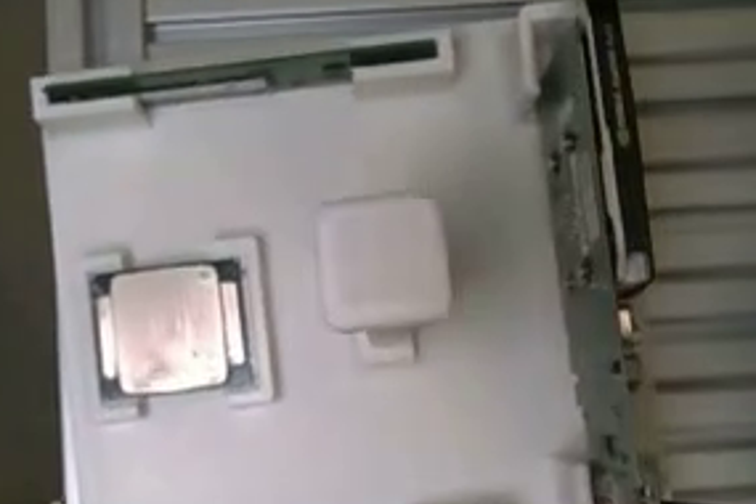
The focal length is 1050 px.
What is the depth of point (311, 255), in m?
0.37
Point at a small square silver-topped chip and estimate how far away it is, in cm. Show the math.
Position in the image: (165, 332)
Edges: (98, 334), (225, 326)
Size in the image = sqrt((225 - 98)^2 + (334 - 326)^2) = 127 px
Real size: about 4.4 cm
Distance = focal length * real size / size in the image = 1050 * 4.4 / 127 = 36.4 cm
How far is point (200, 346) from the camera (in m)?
0.36
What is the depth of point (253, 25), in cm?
38.5
